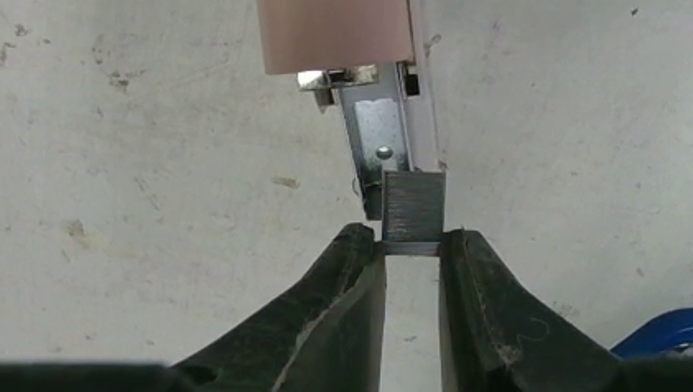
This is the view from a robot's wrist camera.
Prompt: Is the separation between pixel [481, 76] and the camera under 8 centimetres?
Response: no

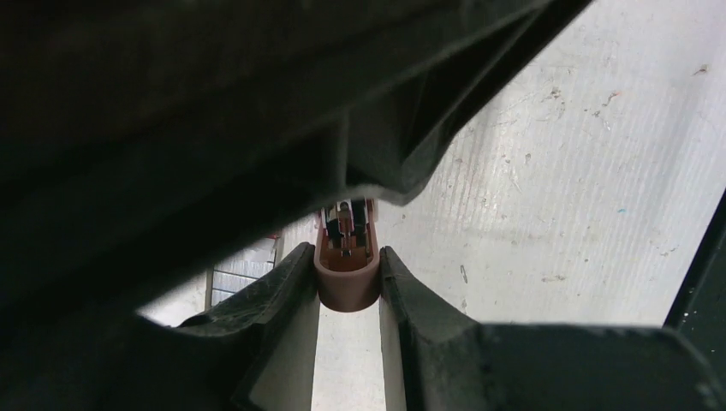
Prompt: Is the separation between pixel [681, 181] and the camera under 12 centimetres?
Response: no

